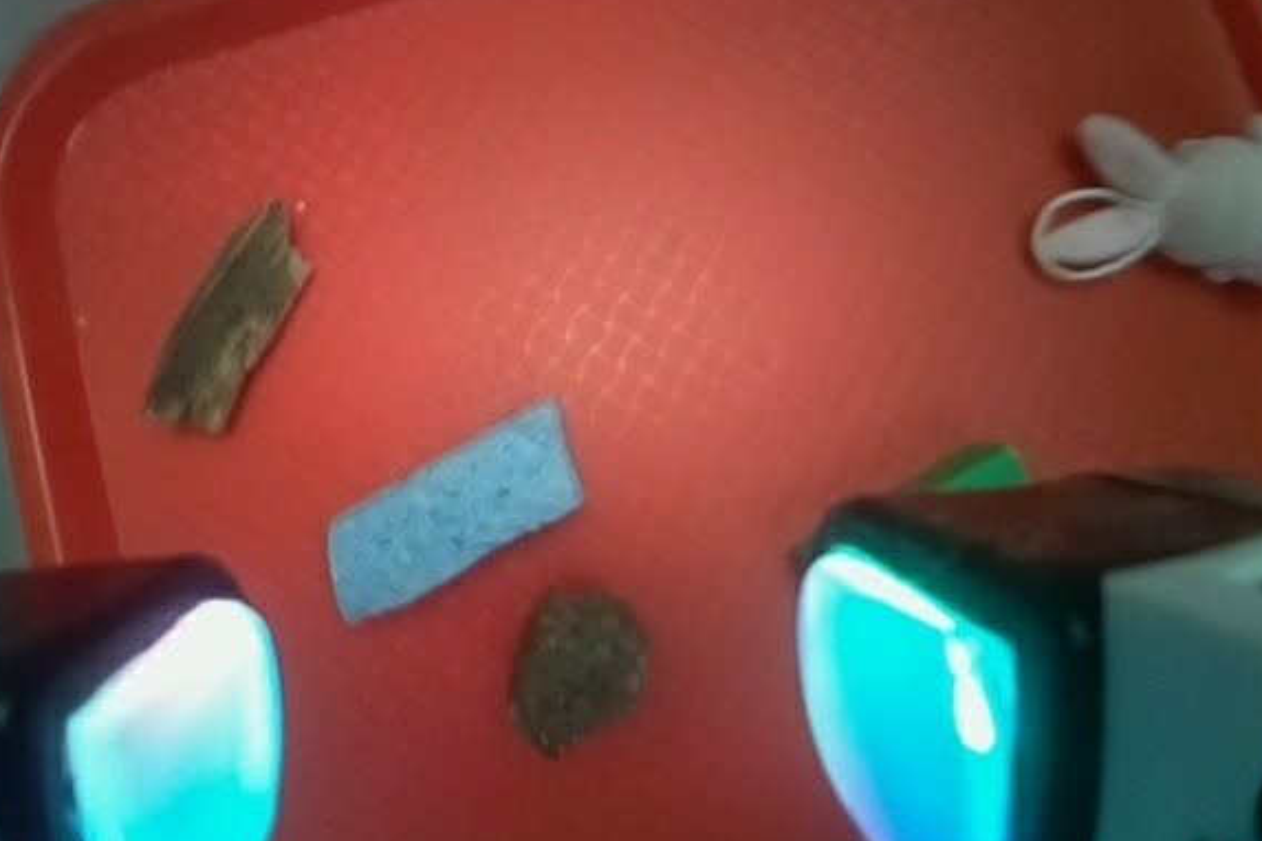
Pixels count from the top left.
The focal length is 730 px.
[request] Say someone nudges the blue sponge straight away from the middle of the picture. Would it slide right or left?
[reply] left
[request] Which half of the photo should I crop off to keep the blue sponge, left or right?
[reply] right
